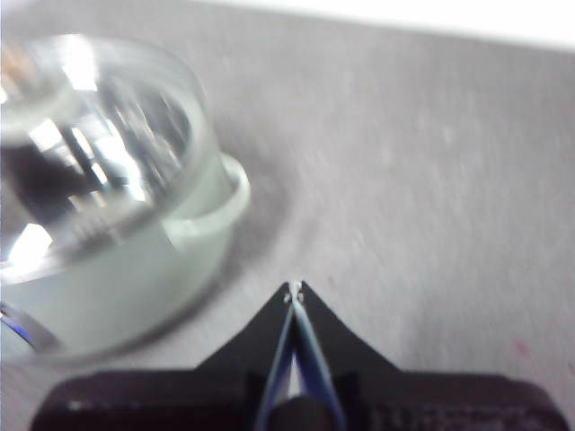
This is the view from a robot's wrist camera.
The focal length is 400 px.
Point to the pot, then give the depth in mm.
(116, 286), 260 millimeters

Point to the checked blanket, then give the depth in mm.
No checked blanket visible

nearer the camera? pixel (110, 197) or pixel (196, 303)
Pixel (196, 303)

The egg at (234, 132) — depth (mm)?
No egg in this image

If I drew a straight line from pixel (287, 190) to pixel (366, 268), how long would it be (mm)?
124 millimeters

